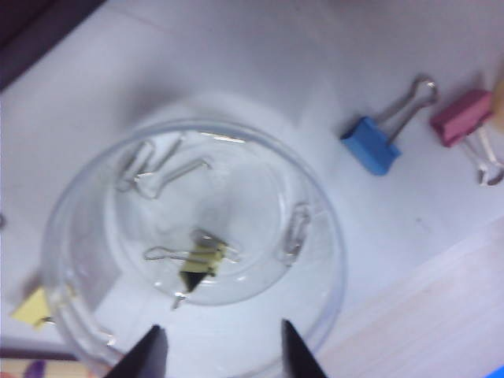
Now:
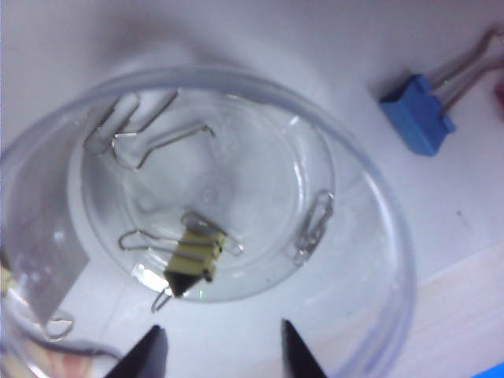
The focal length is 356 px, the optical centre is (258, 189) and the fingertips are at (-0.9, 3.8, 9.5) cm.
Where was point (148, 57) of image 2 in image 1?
[159, 117]
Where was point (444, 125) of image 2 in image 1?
[391, 152]
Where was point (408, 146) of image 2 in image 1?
[365, 169]
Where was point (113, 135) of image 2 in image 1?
[136, 175]
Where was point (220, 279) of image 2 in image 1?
[225, 283]
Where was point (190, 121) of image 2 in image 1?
[193, 159]
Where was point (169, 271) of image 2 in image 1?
[182, 271]
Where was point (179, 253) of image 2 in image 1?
[190, 258]
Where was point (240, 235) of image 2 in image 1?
[238, 244]
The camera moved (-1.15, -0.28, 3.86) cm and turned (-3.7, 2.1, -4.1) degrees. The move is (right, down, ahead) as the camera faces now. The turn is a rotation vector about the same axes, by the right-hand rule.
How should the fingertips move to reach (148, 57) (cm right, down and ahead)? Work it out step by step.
Match in image 1: (159, 117)
Lens distortion: small
With the camera's turn undone = (159, 117) rotated by (3.7, -2.1, 4.1) degrees = (149, 84)
Parallax in y = 84 − 57 = 27 px
Pixels from centre = 84 − 189 = -105 px
Depth = (focal length × move down − pixels from centre × move ahead) ÷ parallax = (356 × (-0.28) − (-105) × 3.86) ÷ 27 = (-99.68 − (-405.3)) ÷ 27 = 305.62 ÷ 27 = 11.3 cm
Right of the camera = (x − centre x) × depth ÷ focal length = (148 − 258) × 11.3 ÷ 356 = -3.5 cm
Down from the camera = (y − centre y) × depth ÷ focal length = (57 − 189) × 11.3 ÷ 356 = -4.2 cm
Offset = (right, down, depth) − fingertips = (-3.5, -4.2, 11.3) − (-0.9, 3.8, 9.5) = (-2.6, -8.0, 1.8) cm
Between the fingers? no
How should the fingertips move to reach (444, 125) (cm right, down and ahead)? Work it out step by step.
Match in image 1: (391, 152)
Lens distortion: small
With the camera's turn undone = (391, 152) rotated by (3.7, -2.1, 4.1) degrees = (380, 138)
Parallax in x = 380 − 444 = -64 px
Pixels from centre = 380 − 258 = 122 px
Depth = (focal length × move right − pixels from centre × move ahead) ÷ parallax = (356 × (-1.15) − 122 × 3.86) ÷ (-64) = (-409.4 − 470.92) ÷ (-64) = -880.32 ÷ (-64) = 13.8 cm
Right of the camera = (x − centre x) × depth ÷ focal length = (444 − 258) × 13.8 ÷ 356 = 7.2 cm
Down from the camera = (y − centre y) × depth ÷ focal length = (125 − 189) × 13.8 ÷ 356 = -2.5 cm
Offset = (right, down, depth) − fingertips = (7.2, -2.5, 13.8) − (-0.9, 3.8, 9.5) = (8.1, -6.3, 4.3) cm
Between the fingers? no
